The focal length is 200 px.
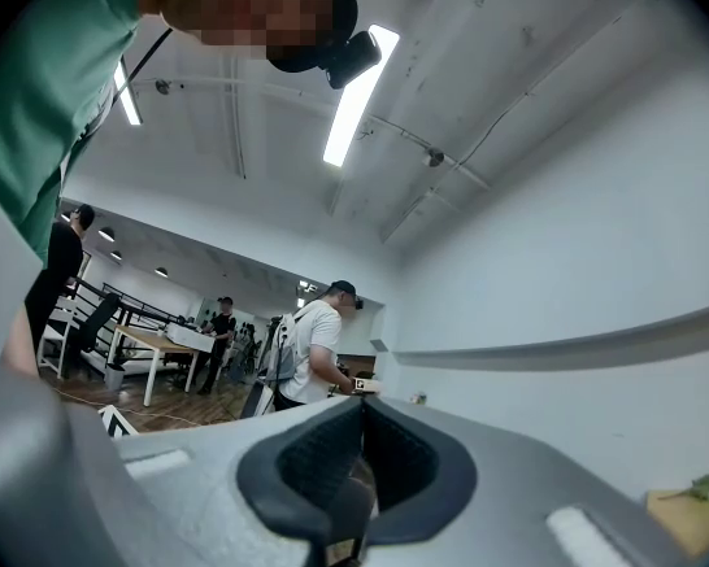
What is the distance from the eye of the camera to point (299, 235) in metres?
2.826

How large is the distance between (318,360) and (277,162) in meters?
2.801

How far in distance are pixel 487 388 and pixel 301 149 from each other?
326.0cm

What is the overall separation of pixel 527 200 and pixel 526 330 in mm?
1073

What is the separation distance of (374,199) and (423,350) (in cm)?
214.2

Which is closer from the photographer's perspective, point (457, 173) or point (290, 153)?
point (457, 173)

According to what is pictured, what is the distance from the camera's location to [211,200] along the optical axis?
8.291ft

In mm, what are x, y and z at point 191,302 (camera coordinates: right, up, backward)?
(-4506, -452, -4541)

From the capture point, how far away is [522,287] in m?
1.121

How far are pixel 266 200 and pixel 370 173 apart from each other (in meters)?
1.631

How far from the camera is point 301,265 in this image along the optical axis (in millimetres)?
2702

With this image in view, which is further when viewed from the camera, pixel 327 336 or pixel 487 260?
pixel 487 260

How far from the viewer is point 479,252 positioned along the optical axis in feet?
5.412

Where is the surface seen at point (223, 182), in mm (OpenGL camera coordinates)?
(-2077, 1647, -2673)

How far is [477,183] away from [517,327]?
1.602 meters

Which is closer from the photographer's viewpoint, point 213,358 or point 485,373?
point 485,373

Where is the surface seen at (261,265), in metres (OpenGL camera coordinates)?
(-1.290, 0.265, -2.602)

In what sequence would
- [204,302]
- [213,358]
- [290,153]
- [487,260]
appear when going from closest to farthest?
[487,260]
[290,153]
[213,358]
[204,302]

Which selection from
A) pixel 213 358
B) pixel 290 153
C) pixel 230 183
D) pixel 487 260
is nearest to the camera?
pixel 487 260

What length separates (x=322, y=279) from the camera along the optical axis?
2.735 metres

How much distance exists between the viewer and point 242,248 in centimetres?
249.8

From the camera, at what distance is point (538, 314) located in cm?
94.7

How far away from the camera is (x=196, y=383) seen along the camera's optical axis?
2934 mm
